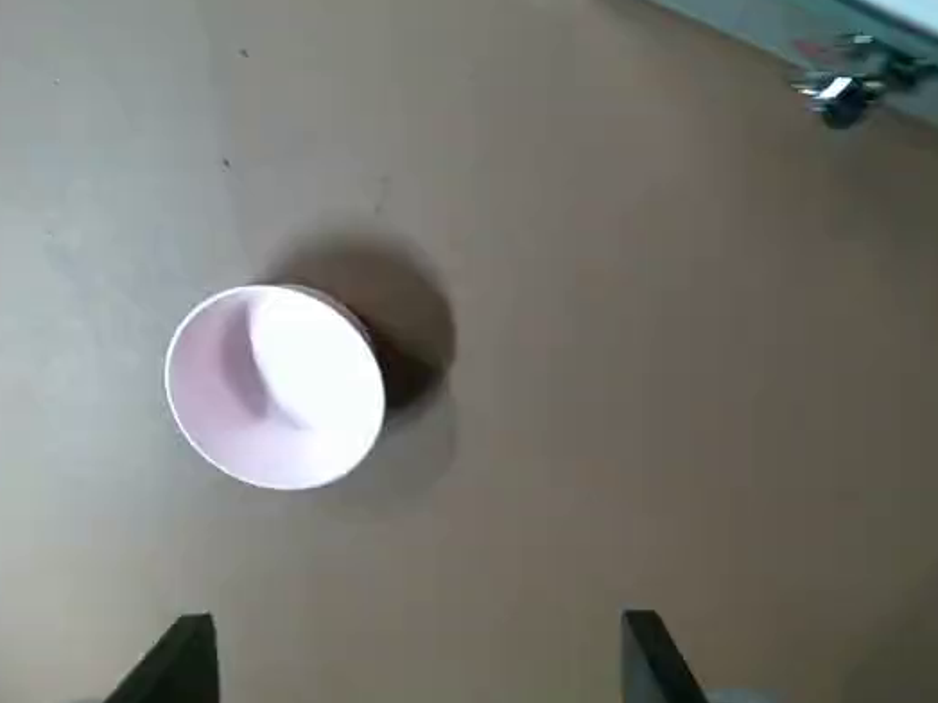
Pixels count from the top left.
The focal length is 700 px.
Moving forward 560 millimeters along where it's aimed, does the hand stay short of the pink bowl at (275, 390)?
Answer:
no
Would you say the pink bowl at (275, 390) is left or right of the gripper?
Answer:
left
